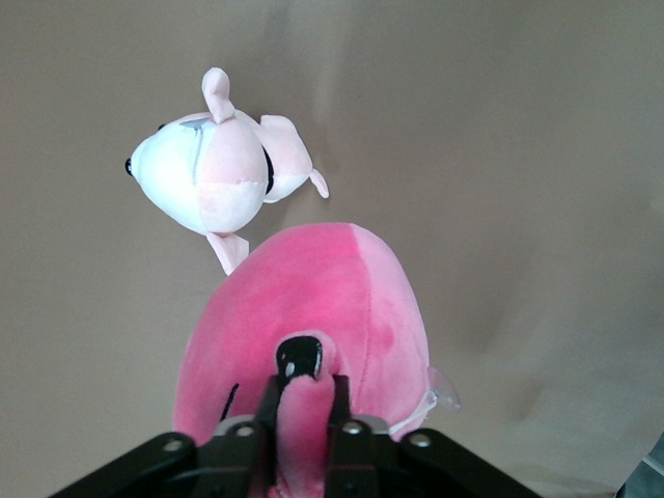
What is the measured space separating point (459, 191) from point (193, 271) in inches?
13.75

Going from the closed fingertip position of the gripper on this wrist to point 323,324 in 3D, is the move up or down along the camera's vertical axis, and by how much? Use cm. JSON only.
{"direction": "up", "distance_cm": 2.9}

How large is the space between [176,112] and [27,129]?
171 millimetres

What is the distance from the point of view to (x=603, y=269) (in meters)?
0.533

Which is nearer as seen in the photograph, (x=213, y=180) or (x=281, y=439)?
(x=281, y=439)

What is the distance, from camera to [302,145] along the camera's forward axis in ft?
1.428

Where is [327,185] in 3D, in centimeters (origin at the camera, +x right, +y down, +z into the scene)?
(-0.9, -7.8, 48.2)

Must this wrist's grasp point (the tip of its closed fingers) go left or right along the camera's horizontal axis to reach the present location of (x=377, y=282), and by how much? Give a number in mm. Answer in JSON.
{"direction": "right", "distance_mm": 30}

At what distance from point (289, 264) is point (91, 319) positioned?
468mm

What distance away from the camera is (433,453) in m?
0.104

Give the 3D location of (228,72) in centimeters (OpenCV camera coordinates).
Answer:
(-11.5, -19.4, 43.4)

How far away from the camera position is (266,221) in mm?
494

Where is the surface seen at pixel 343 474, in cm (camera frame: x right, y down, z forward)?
(0.2, 5.1, 9.0)

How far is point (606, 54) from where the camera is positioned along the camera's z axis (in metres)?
0.439

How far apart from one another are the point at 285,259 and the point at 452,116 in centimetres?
34.5

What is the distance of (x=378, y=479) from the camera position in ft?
0.308

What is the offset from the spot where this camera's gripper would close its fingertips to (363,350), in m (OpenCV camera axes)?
(0.023, -0.019, 0.002)

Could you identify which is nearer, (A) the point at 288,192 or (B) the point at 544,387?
(A) the point at 288,192

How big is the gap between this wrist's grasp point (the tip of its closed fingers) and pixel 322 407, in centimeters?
3.8

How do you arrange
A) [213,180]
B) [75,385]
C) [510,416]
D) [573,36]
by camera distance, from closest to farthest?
[213,180], [573,36], [75,385], [510,416]

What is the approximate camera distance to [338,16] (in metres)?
0.418

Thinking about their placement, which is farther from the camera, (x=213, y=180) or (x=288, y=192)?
(x=288, y=192)

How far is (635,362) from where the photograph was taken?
23.21 inches

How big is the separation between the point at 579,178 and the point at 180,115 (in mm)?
480

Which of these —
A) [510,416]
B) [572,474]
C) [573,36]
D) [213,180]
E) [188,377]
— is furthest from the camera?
[572,474]

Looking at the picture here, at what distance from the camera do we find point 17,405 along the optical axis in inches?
22.97

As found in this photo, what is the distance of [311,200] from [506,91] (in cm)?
25.5
